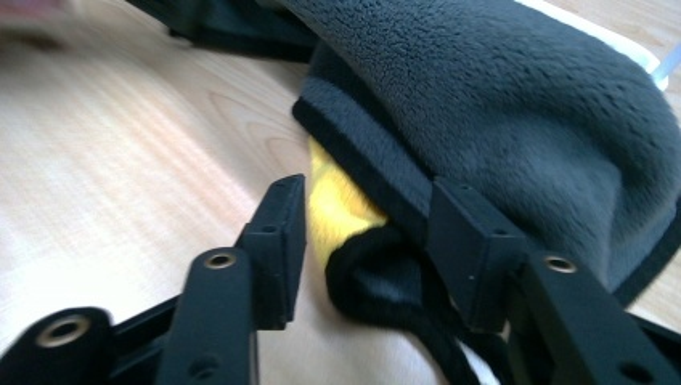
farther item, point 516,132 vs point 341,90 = point 341,90
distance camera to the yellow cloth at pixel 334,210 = 0.15 metres
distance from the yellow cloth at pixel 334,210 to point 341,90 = 0.06 metres
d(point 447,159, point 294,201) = 0.07 metres
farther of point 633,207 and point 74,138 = point 74,138
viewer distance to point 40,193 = 0.15 metres
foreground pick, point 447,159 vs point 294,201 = point 294,201
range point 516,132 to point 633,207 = 0.05 metres
